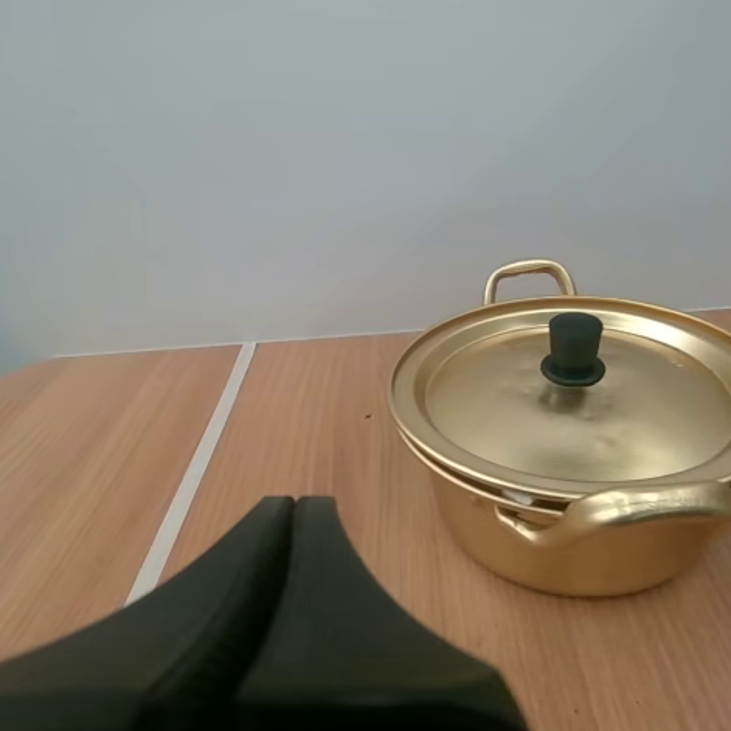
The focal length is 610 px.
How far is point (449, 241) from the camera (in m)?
0.457
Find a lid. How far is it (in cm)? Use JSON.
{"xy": [503, 394], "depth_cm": 27.0}
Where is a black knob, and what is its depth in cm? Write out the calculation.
Position in the image: (573, 363)
Edges: (573, 312), (573, 385)
Size in the image = 385 - 312 = 73 px
Actual size ≈ 3.2 cm
Distance from the camera = focal length * actual size / size in the image = 610 * 3.2 / 73 = 26.7 cm
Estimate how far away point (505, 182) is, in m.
0.431
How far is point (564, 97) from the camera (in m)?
0.400
